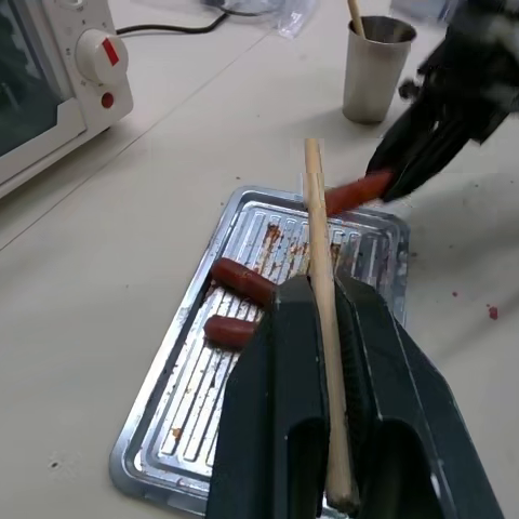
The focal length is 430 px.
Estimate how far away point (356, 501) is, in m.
0.063
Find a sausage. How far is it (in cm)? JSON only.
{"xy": [228, 273], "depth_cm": 27.9}
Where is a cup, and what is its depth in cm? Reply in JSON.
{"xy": [377, 56], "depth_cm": 36.9}
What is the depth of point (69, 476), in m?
0.204
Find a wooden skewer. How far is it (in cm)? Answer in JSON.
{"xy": [341, 489], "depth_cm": 6.3}
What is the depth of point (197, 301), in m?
0.272
